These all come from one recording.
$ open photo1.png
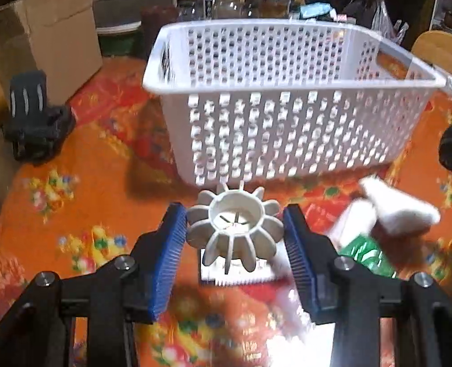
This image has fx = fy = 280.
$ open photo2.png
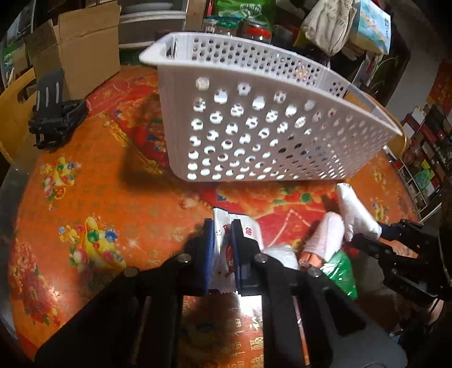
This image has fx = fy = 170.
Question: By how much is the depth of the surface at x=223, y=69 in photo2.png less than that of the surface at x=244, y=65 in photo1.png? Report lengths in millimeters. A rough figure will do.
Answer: 301

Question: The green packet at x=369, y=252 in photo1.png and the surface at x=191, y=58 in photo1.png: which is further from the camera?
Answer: surface at x=191, y=58 in photo1.png

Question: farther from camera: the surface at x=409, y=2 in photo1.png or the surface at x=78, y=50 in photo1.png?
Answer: surface at x=409, y=2 in photo1.png

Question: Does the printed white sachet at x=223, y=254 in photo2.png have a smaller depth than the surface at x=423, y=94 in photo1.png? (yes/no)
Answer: yes

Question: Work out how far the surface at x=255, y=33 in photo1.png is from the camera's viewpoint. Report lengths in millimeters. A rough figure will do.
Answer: 344

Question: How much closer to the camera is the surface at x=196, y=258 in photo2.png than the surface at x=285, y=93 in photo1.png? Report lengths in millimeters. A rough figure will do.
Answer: 113

